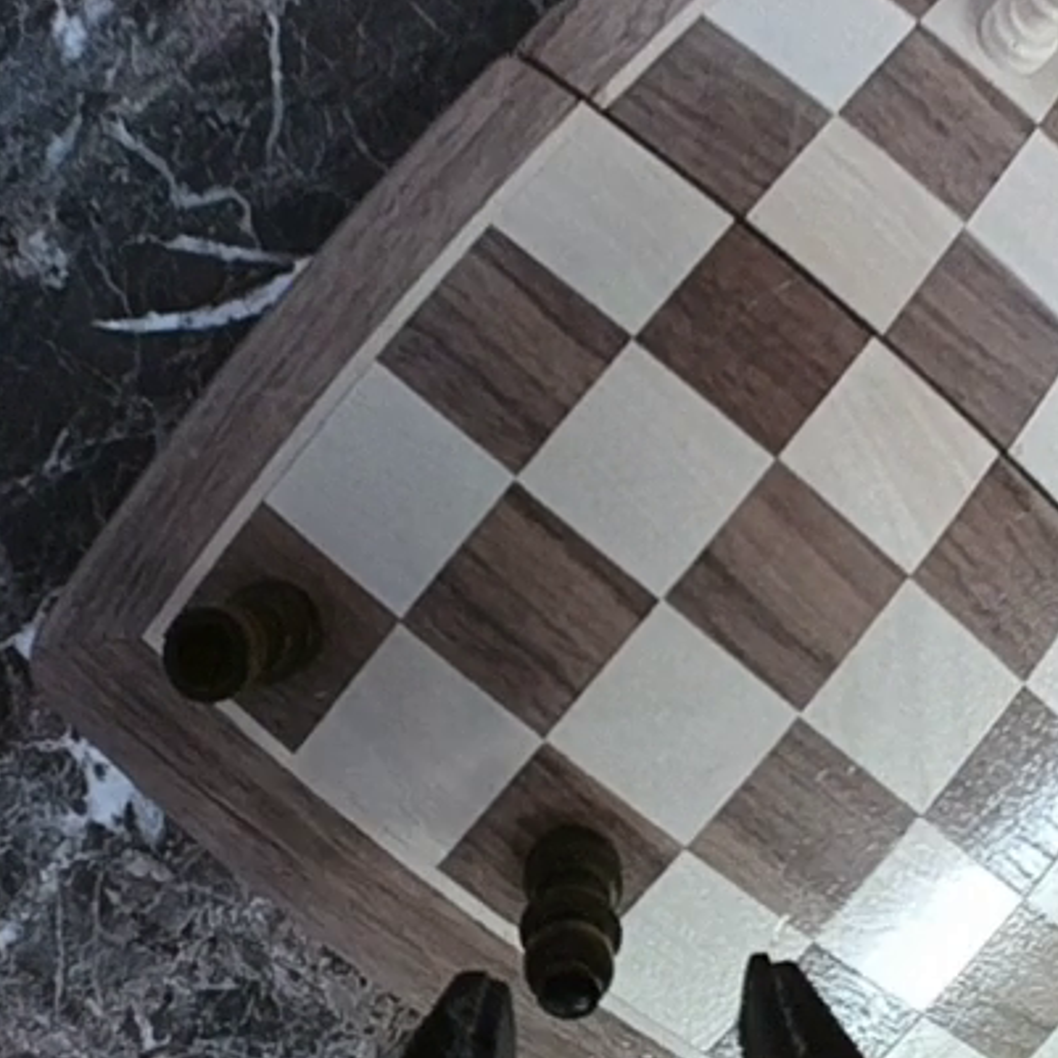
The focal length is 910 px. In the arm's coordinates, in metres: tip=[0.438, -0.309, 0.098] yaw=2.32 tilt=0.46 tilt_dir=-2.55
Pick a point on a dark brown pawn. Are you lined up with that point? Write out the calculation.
Dark brown pawn: at (573, 877)
Where the gripper would land: (616, 931)
Error right in the picture ~ -0.005 m
Error up in the picture ~ 0.002 m
Picture right, in the arm's axes = (cos(yaw), sin(yaw)) = (cos(2.32), sin(2.32)) = (-0.681, 0.732)
Picture up, in the arm's axes = (-sin(yaw), cos(yaw)) = (-0.732, -0.681)
Move = error right * picture right + error up * picture up = -0.005 * (-0.681, 0.732) + 0.002 * (-0.732, -0.681) = (0.002, -0.005) m
Target = tip + move = (0.438, -0.309) + (0.002, -0.005) = (0.440, -0.314) m
Length of the move = sqrt(0.002**2 + (-0.005)**2) = 0.005 m
Lined up (within 0.02 m)? 0.005 < 0.02, so yes
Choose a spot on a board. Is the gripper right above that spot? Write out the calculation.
Board: at (784, 476)
Where the gripper would land: (616, 931)
Error right in the picture ~ 0.032 m
Error up in the picture ~ 0.063 m
Picture right, in the arm's axes = (cos(yaw), sin(yaw)) = (cos(2.32), sin(2.32)) = (-0.681, 0.732)
Picture up, in the arm's axes = (-sin(yaw), cos(yaw)) = (-0.732, -0.681)
Move = error right * picture right + error up * picture up = 0.032 * (-0.681, 0.732) + 0.063 * (-0.732, -0.681) = (-0.068, -0.019) m
Target = tip + move = (0.438, -0.309) + (-0.068, -0.019) = (0.370, -0.328) m
Length of the move = sqrt((-0.068)**2 + (-0.019)**2) = 0.071 m
Lined up (within 0.02 m)? 0.071 >= 0.02, so no
